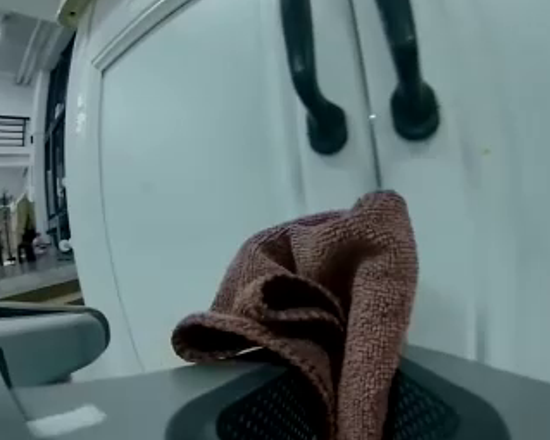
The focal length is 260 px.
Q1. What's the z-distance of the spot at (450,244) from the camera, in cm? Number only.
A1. 8.3

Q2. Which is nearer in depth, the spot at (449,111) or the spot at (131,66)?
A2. spot at (449,111)

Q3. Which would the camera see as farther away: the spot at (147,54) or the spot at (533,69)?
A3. spot at (147,54)

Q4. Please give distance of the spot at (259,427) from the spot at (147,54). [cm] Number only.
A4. 24.5

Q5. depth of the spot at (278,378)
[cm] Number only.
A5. 7.4

